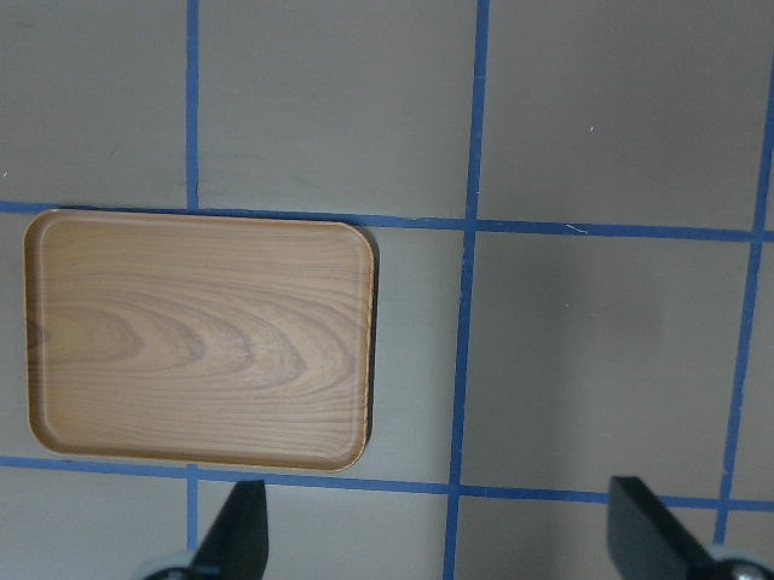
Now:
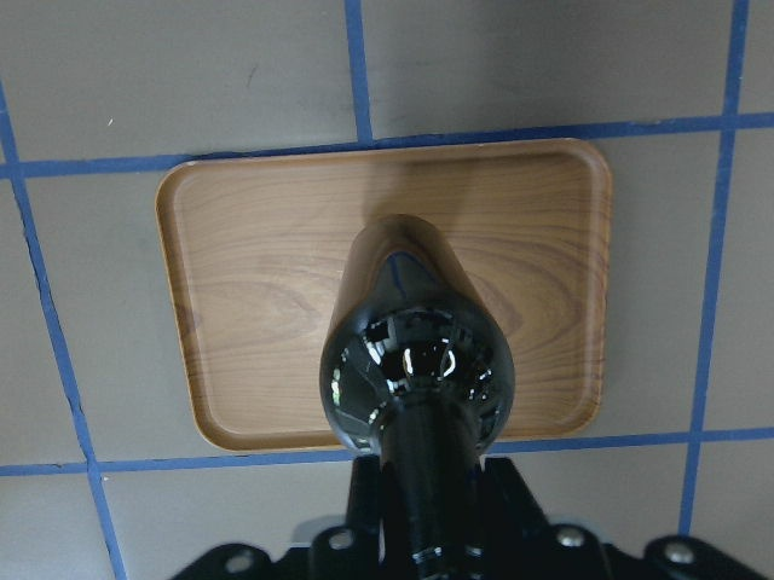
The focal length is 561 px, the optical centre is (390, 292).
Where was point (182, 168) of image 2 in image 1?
[48, 213]
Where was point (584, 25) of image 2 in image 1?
[359, 143]
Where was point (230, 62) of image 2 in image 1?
[98, 141]
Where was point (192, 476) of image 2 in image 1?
[22, 475]
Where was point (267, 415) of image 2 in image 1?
[91, 425]
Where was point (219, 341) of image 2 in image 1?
[60, 355]
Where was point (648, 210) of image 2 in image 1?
[409, 287]
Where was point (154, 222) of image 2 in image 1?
[23, 253]
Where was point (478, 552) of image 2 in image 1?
moved
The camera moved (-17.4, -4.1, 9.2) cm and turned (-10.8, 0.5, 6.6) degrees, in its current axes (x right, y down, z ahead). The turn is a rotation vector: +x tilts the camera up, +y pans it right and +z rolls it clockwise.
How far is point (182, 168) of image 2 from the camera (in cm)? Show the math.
In image 1: (48, 213)
Lens distortion: small
Without the rotation = (48, 213) rotated by (10.8, -0.5, -6.6) degrees = (14, 143)
Disparity in x = 14 - 182 = -168 px
Pixels from centre = 14 - 390 = -376 px
Depth = (focal length · move right - pixels from centre · move ahead) / disparity = (561 · (-17.4) - (-376) · 9.2) / (-168) = (-9761.4 - (-3459.2)) / (-168) = -6302.2 / (-168) = 37.5 cm
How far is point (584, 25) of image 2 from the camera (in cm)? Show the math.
In image 1: (359, 143)
Lens distortion: small
Without the rotation = (359, 143) rotated by (10.8, -0.5, -6.6) degrees = (327, 28)
Disparity in x = 327 - 584 = -257 px
Pixels from centre = 327 - 390 = -63 px
Depth = (focal length · move right - pixels from centre · move ahead) / disparity = (561 · (-17.4) - (-63) · 9.2) / (-257) = (-9761.4 - (-579.6)) / (-257) = -9181.8 / (-257) = 35.7 cm
